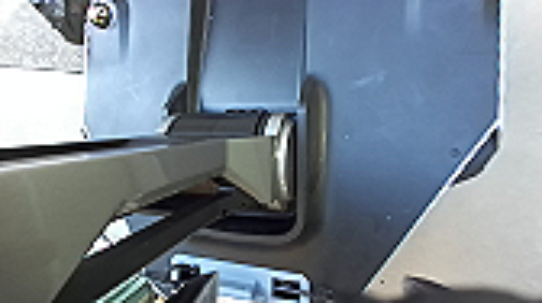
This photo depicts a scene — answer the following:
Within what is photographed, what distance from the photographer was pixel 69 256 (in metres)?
0.120

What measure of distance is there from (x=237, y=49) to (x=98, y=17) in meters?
0.259

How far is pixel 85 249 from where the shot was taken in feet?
0.419

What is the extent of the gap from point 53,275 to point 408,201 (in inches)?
13.81

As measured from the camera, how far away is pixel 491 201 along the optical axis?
0.566 m

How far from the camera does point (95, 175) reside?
0.433ft

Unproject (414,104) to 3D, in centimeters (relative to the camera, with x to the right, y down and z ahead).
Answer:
(17.5, -5.7, 35.5)

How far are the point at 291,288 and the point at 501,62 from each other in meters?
0.371

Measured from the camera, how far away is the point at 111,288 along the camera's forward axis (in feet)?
0.515

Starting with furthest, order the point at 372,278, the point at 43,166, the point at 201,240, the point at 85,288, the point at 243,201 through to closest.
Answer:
the point at 201,240 > the point at 372,278 > the point at 243,201 > the point at 85,288 > the point at 43,166

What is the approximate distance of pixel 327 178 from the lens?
0.381 metres

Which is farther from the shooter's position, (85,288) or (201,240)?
(201,240)

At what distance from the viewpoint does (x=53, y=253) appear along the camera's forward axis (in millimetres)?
113

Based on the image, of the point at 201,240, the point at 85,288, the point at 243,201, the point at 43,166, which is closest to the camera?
the point at 43,166

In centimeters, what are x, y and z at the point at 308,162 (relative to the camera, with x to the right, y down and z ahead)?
(4.9, 1.5, 37.7)

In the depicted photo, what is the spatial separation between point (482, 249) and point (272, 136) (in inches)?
20.87

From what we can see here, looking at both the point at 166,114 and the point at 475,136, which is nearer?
the point at 475,136

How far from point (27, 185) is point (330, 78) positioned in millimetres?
342

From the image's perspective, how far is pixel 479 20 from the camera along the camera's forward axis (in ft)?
1.078

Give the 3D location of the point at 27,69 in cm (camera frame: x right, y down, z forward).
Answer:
(-76.1, -25.8, 91.2)

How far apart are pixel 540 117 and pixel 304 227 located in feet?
1.629

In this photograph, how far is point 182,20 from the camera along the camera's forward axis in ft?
1.537
